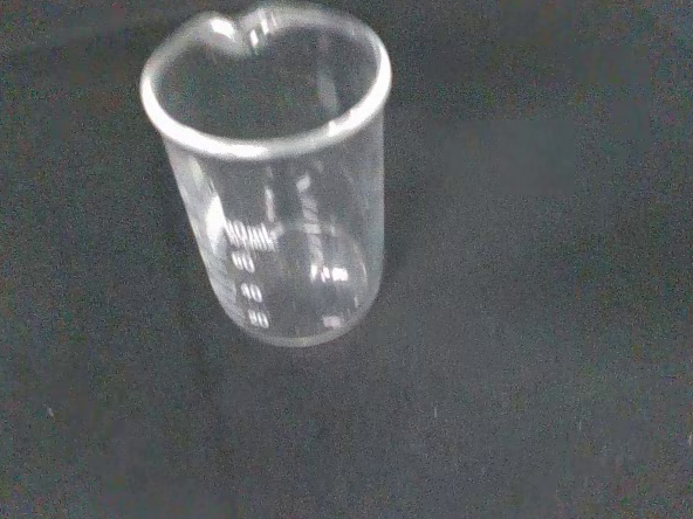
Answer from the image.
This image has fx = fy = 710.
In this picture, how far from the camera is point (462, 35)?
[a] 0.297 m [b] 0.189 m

[a]

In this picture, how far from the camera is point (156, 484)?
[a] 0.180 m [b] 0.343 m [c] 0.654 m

[a]

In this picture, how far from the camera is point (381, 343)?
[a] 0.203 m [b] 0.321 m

[a]

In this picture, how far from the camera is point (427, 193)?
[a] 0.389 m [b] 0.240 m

[b]

